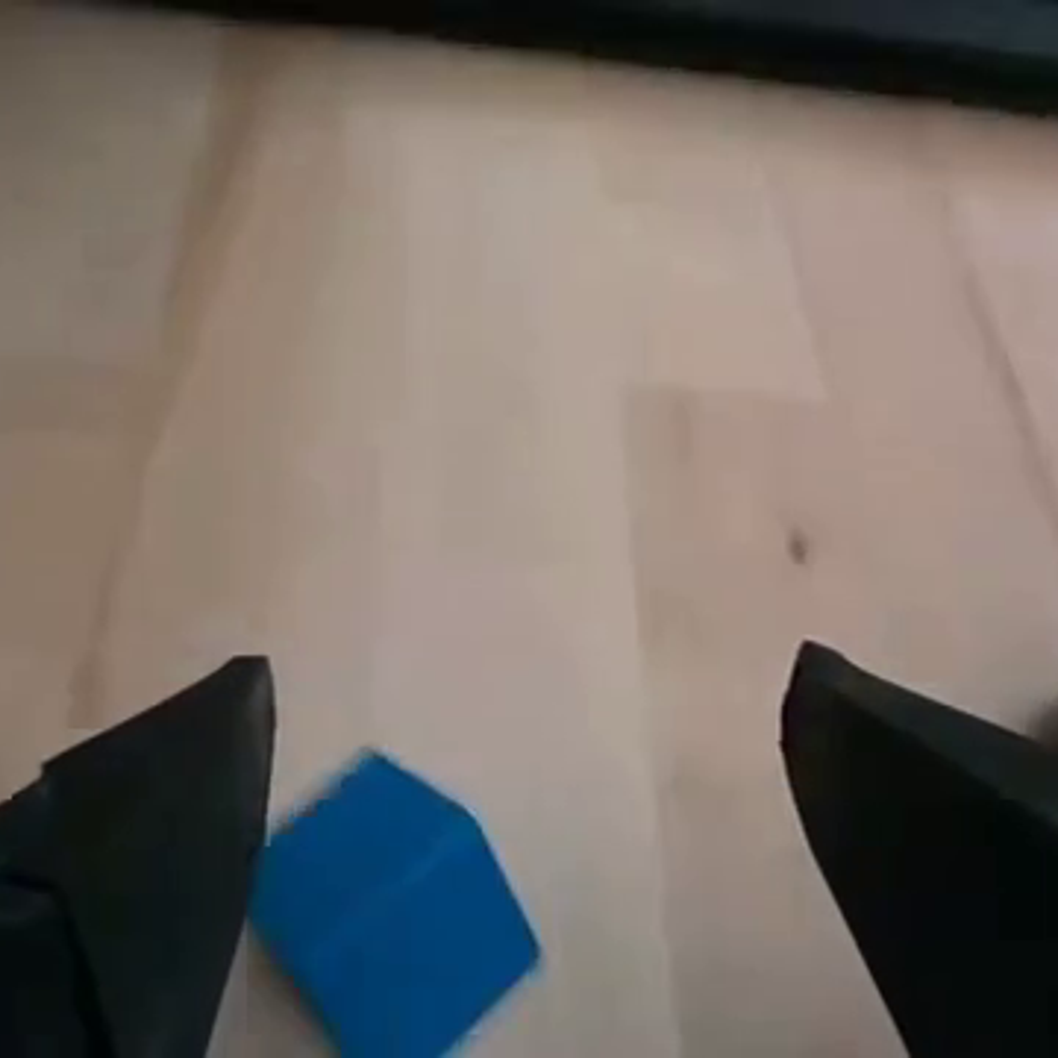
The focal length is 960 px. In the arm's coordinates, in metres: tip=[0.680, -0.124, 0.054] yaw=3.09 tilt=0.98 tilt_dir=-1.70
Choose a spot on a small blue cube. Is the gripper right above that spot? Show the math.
Small blue cube: at (389, 903)
Going straight down, the gripper lands at: (470, 826)
Gap right in the image ≈ -0.013 m
Gap up in the image ≈ -0.017 m
Image right, in the arm's axes = (cos(yaw), sin(yaw)) = (cos(3.09), sin(3.09)) = (-0.999, 0.052)
Image up, in the arm's axes = (-sin(yaw), cos(yaw)) = (-0.052, -0.999)
Move = gap right · image right + gap up · image up = -0.013 · (-0.999, 0.052) + (-0.017) · (-0.052, -0.999) = (0.014, 0.016) m
New position = tip + move = (0.680, -0.124) + (0.014, 0.016) = (0.694, -0.108) m
Distance to move = √(0.014² + 0.016²) = 0.021 m
Lined up (within 0.02 m)? 0.021 ≥ 0.02, so no
